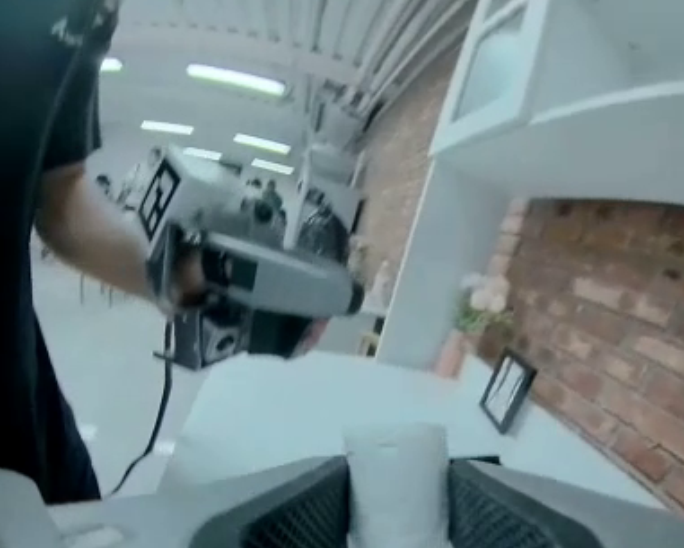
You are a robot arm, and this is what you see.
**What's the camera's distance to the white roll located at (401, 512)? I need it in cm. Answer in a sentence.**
The distance from the camera to the white roll located at (401, 512) is 7 cm.

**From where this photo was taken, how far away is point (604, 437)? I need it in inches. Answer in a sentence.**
In camera coordinates, point (604, 437) has a depth of 11 in.

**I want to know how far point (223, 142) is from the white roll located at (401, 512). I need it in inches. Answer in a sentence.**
The distance separating point (223, 142) and the white roll located at (401, 512) is roughly 223 in.

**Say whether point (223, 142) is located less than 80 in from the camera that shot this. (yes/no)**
no

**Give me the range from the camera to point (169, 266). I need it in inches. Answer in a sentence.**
In camera coordinates, point (169, 266) has a depth of 7 in.

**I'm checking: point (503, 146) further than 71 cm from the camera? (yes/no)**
no

